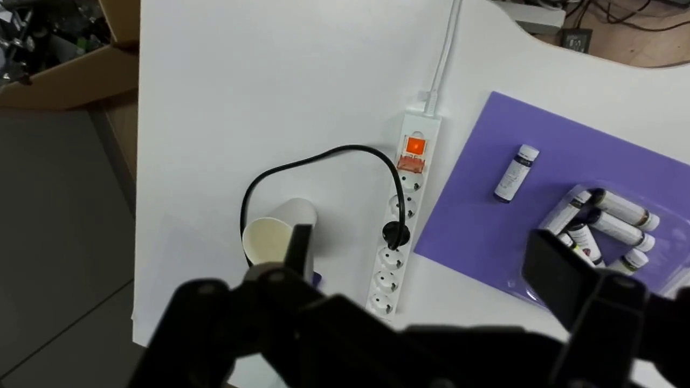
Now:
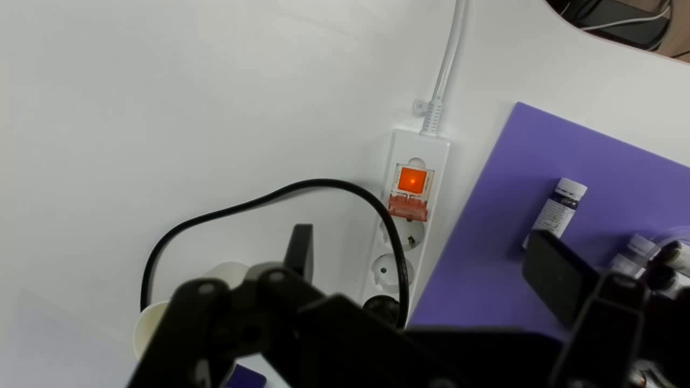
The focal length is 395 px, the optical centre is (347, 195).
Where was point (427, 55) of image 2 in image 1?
[429, 58]
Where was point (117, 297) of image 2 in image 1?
[225, 219]
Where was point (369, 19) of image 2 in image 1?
[389, 34]
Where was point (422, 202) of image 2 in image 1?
[422, 161]
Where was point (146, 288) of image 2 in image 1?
[243, 213]
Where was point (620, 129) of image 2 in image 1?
[567, 110]
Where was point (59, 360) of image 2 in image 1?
[189, 259]
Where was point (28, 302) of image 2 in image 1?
[169, 220]
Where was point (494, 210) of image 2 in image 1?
[475, 167]
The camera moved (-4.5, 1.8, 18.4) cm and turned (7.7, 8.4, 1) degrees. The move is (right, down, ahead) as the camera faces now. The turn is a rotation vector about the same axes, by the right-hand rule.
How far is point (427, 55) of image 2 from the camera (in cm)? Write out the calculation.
Same point in image 1: (429, 58)
Lens distortion: small
Without the rotation = (429, 58) rotated by (-7.7, -8.4, -1) degrees = (366, 116)
Shift in x = 366 − 427 = -61 px
Pixels from centre = 366 − 347 = 19 px
Depth = (focal length × move right − pixels from centre × move ahead) ÷ shift = (395 × (-4.5) − 19 × 18.4) ÷ (-61) = (-1777.5 − 349.6) ÷ (-61) = -2127.1 ÷ (-61) = 34.9 cm
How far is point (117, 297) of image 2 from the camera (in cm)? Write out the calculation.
Same point in image 1: (225, 219)
Lens distortion: small
Without the rotation = (225, 219) rotated by (-7.7, -8.4, -1) degrees = (156, 279)
Shift in x = 156 − 117 = 39 px
Pixels from centre = 156 − 347 = -191 px
Depth = (focal length × move right − pixels from centre × move ahead) ÷ shift = (395 × (-4.5) − (-191) × 18.4) ÷ 39 = (-1777.5 − (-3514.4)) ÷ 39 = 1736.9 ÷ 39 = 44.5 cm
